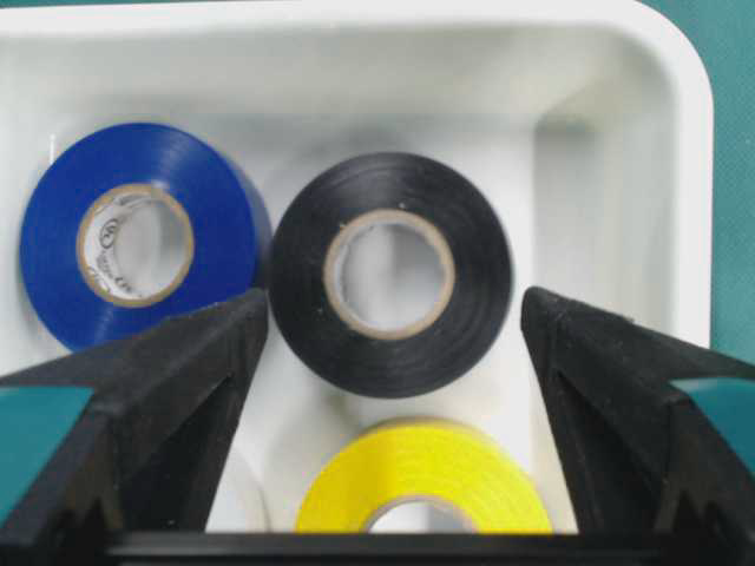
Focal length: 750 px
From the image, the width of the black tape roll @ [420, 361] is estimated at 6.7 cm.
